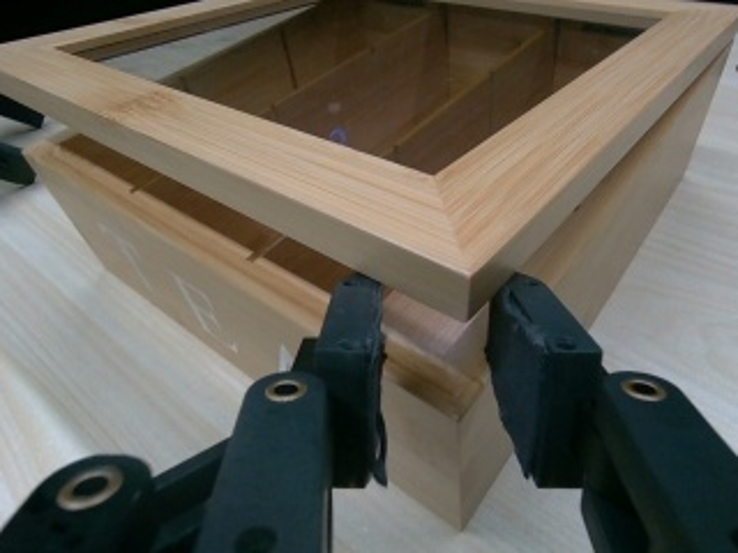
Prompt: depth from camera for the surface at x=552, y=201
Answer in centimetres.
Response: 9.5 cm.

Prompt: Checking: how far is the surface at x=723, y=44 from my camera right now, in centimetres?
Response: 20.2 cm.

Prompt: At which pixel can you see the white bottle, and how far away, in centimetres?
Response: Not in the image.

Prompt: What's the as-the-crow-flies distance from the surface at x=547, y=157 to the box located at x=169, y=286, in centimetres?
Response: 15.9 cm.

